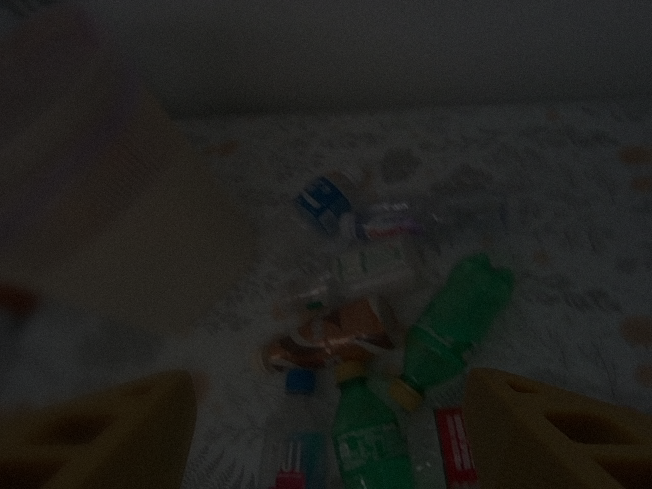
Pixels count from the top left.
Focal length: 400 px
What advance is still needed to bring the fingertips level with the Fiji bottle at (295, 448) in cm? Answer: 16.6
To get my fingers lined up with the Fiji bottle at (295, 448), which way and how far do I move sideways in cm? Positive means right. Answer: -2.8
